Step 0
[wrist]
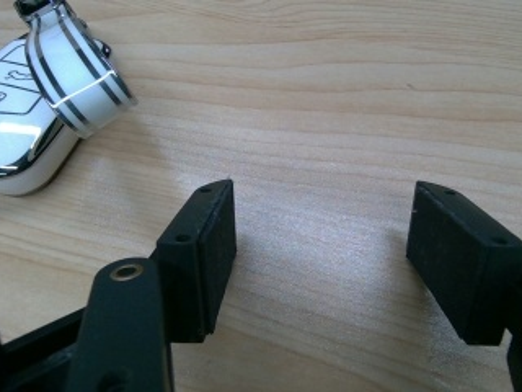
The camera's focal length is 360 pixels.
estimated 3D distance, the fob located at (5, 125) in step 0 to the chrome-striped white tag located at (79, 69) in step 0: 1.7 in
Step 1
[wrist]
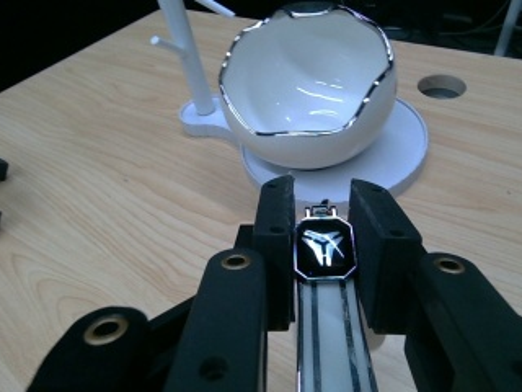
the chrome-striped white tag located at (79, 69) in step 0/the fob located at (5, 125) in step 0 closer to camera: The chrome-striped white tag
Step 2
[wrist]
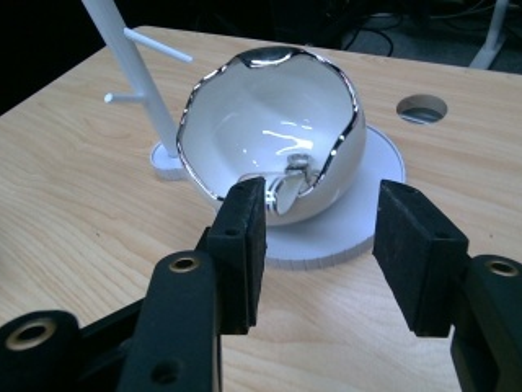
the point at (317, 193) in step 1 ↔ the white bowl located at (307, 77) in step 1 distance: 4.5 in
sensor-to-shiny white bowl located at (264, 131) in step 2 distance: 12.0 in
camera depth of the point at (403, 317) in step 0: 3.8 in
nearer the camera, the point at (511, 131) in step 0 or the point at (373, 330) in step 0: The point at (373, 330) in step 0
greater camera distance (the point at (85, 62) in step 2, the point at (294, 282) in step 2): The point at (85, 62) in step 2
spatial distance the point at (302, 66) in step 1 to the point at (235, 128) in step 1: 3.9 in
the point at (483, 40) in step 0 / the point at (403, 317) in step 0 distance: 5.2 in
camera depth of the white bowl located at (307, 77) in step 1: 12.5 in
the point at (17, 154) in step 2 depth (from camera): 18.5 in
